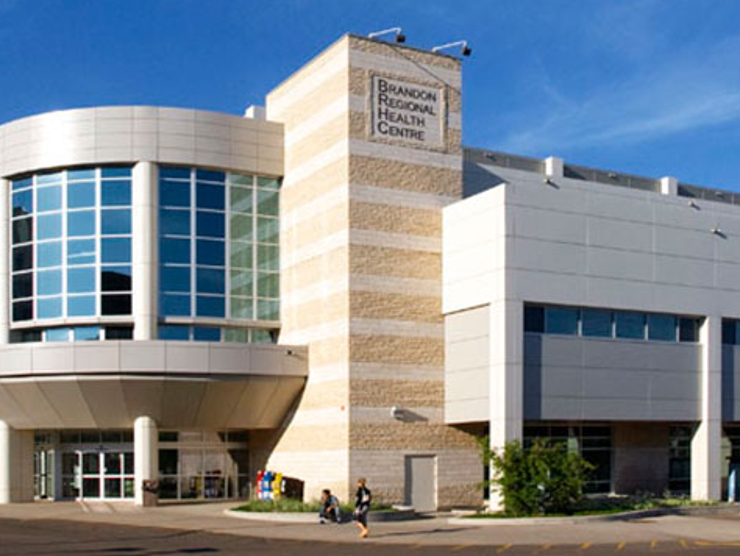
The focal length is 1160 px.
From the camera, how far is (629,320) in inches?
1537

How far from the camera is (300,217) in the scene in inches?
1621

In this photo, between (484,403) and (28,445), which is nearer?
(484,403)

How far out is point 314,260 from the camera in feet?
131

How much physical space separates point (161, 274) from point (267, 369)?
17.1 feet

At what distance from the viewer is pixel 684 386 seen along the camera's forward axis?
40059 millimetres

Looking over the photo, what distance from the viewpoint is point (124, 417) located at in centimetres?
4128

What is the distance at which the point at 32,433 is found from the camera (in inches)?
1742

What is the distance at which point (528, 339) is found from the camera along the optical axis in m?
36.5

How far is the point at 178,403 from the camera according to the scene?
4091 cm

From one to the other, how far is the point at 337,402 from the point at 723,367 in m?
13.5

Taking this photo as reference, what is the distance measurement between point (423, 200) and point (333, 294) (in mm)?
4483

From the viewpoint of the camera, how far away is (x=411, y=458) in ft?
126

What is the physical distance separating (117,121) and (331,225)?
902 centimetres

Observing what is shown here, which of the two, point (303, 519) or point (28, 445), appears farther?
point (28, 445)

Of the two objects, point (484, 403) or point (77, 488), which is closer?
point (484, 403)

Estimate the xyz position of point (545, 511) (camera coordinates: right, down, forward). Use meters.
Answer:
(4.90, 6.54, 33.59)

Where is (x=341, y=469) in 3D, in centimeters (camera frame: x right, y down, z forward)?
(-94, 606, 3733)

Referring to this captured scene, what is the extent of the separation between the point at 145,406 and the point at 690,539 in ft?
65.0

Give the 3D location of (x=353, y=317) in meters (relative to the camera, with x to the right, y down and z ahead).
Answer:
(-0.54, 1.27, 37.43)

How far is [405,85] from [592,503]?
582 inches
